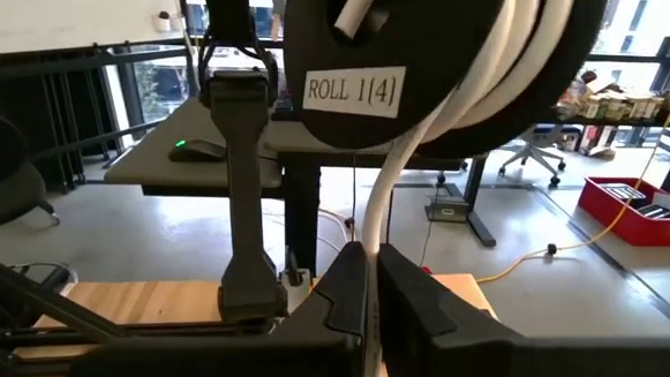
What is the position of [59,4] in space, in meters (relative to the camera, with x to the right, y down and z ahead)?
(-1.504, -1.006, 2.021)

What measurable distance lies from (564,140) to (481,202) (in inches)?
59.68

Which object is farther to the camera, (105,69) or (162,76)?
(162,76)

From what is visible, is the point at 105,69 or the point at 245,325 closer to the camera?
the point at 245,325

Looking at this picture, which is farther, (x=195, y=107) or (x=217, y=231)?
(x=217, y=231)

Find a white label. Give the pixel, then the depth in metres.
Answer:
(355,91), 0.077 metres

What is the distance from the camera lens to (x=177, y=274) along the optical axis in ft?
5.75

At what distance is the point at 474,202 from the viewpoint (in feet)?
7.86

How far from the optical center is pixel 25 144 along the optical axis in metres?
1.04

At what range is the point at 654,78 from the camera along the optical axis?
3.46 metres

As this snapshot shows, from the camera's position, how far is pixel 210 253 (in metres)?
1.91

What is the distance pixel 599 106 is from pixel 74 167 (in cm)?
308.4

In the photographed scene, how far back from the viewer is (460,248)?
214.3cm

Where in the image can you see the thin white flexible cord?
(376, 194)

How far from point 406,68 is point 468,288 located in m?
0.70

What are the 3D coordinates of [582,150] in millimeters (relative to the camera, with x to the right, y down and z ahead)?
(2377, -365, 3545)

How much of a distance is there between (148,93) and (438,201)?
7.700ft

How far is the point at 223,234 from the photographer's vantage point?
204.7 cm

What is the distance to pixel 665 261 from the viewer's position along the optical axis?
6.888 feet
